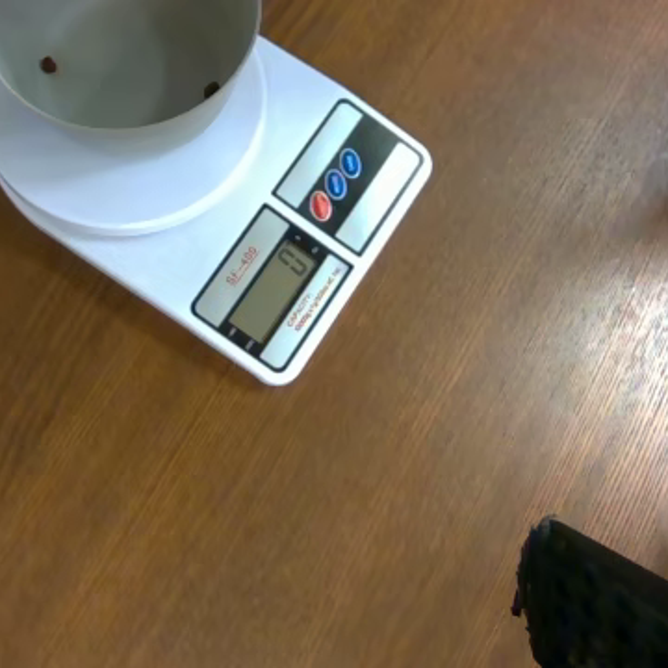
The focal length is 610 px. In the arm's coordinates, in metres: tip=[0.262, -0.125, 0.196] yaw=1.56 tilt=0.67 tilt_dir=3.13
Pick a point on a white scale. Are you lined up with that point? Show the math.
White scale: pixel (238, 221)
Spot straight below the gripper: (247, 494)
Offset right in the image ≈ -0.005 m
Offset up in the image ≈ 0.133 m
Image right, in the arm's axes = (cos(yaw), sin(yaw)) = (cos(1.56), sin(1.56)) = (0.011, 1.000)
Image up, in the arm's axes = (-sin(yaw), cos(yaw)) = (-1.000, 0.011)
Move = offset right × image right + offset up × image up = -0.005 × (0.011, 1.000) + 0.133 × (-1.000, 0.011) = (-0.133, -0.004) m
Goal = tip + move = (0.262, -0.125) + (-0.133, -0.004) = (0.129, -0.129) m
Distance to move = √((-0.133)² + (-0.004)²) = 0.133 m
Lined up (within 0.02 m)? 0.133 ≥ 0.02, so no
